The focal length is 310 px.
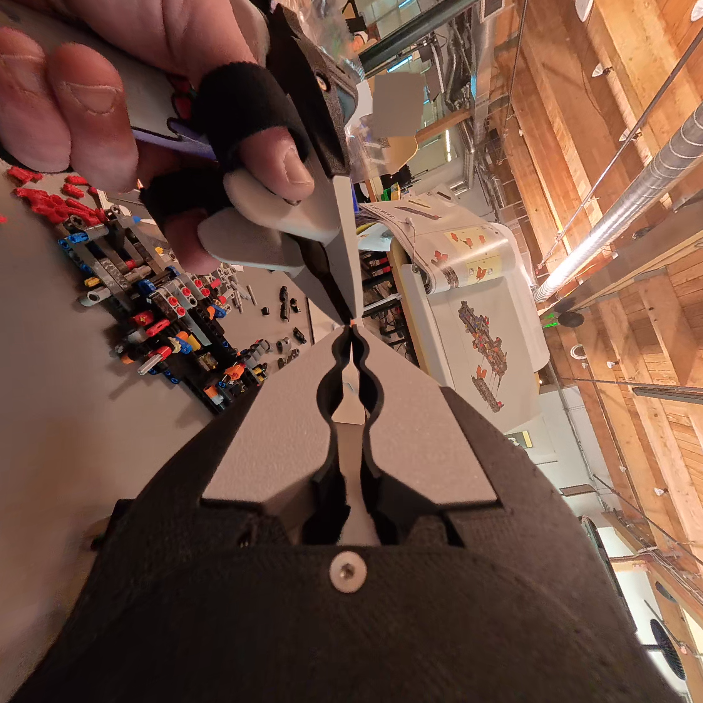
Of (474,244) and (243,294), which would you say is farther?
(474,244)

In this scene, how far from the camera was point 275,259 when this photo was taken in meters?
0.155

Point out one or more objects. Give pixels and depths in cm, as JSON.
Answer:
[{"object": "grey table", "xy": [41, 448], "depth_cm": 15.5}]

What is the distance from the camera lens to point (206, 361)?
25.5cm

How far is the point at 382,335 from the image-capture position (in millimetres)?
4477

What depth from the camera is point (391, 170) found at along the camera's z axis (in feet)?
6.729

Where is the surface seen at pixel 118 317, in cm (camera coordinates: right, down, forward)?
(-15.9, -2.3, 21.2)

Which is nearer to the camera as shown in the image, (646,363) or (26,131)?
(26,131)

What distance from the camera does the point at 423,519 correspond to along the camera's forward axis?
0.060 m

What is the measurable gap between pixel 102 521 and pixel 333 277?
0.184m

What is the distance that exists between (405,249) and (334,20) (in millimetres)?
383

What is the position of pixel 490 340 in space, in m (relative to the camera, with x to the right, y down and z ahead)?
(0.227, -0.018, 0.506)

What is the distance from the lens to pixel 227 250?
0.142m

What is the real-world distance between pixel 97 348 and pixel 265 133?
169mm

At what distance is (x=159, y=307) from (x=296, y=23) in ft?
0.553

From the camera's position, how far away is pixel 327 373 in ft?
0.329

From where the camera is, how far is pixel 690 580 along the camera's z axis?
4679mm

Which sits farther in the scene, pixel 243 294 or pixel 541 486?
pixel 243 294
